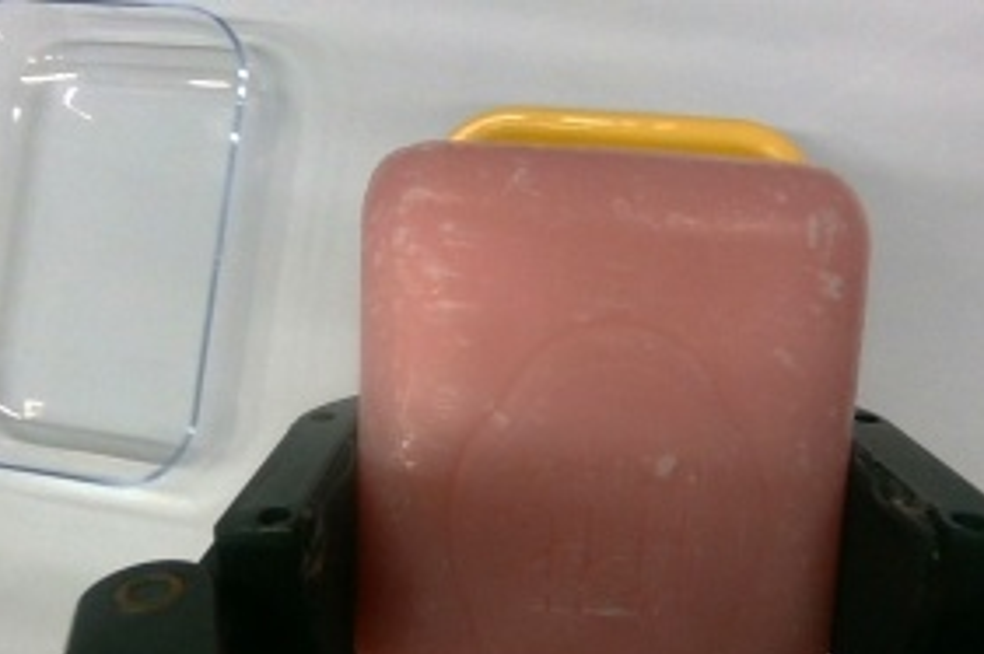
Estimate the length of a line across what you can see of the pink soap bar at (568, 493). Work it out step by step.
Actual size ≈ 4.5 cm
Opposite edges: (363, 489), (839, 499)
Size in pixels = √((839 - 363)² + (499 - 489)²) = 476 px
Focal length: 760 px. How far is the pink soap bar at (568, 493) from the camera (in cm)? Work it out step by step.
Depth = focal length × actual size / size in pixels = 760 × 4.5 / 476 = 7.2 cm
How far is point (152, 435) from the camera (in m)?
0.232
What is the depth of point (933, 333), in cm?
19.8
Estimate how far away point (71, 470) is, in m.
0.236
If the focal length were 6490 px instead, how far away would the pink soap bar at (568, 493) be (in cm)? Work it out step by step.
Depth = focal length × actual size / size in pixels = 6490 × 4.5 / 476 = 61.4 cm
